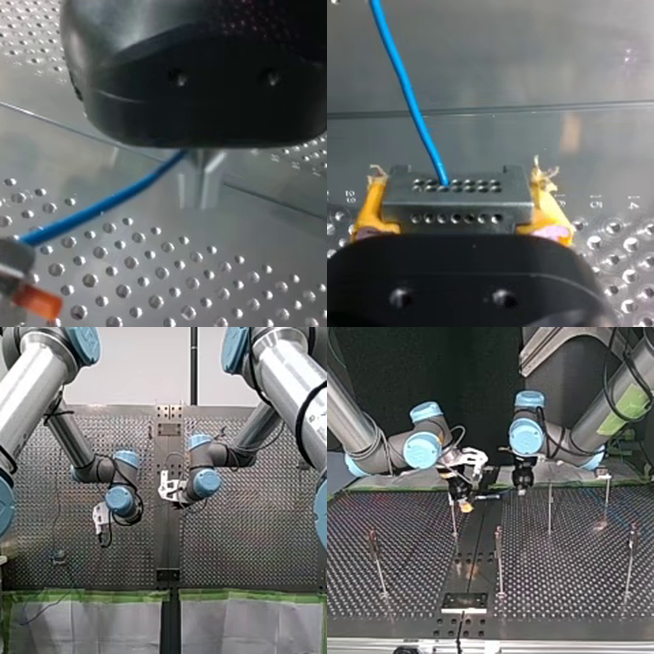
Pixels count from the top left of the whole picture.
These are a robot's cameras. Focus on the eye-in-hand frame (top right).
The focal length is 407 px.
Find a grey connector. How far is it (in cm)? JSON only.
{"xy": [454, 194], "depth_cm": 12.0}
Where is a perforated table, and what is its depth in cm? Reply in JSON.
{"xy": [590, 67], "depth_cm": 22.1}
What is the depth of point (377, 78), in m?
0.26
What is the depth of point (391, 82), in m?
0.26
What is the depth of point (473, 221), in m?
0.12
